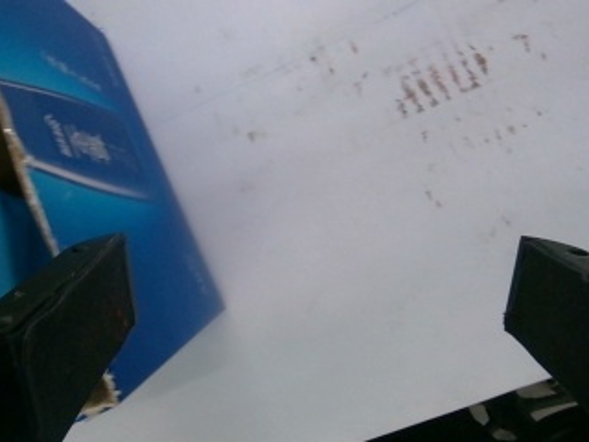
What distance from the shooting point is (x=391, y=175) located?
0.310m

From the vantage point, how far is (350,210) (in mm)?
313

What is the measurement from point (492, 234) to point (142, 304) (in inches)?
9.93

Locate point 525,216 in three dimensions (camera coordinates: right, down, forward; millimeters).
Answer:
(173, -3, 305)

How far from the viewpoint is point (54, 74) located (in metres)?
0.211

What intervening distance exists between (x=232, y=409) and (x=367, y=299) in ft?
0.468

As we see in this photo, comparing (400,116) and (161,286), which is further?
(400,116)

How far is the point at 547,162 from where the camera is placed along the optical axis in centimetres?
30.3

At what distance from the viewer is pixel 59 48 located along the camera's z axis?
0.757 feet

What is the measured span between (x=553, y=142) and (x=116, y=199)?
306mm

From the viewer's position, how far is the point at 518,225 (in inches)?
12.02

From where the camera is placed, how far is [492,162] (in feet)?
1.001

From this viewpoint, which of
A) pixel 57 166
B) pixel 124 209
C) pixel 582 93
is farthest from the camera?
pixel 582 93

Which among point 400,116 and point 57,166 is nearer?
point 57,166

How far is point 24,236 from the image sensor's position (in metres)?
0.176

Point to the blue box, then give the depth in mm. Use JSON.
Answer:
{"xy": [85, 155], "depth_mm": 209}

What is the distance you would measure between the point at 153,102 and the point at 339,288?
21.1cm

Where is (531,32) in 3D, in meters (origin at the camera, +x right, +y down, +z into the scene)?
(0.175, -0.140, 0.300)
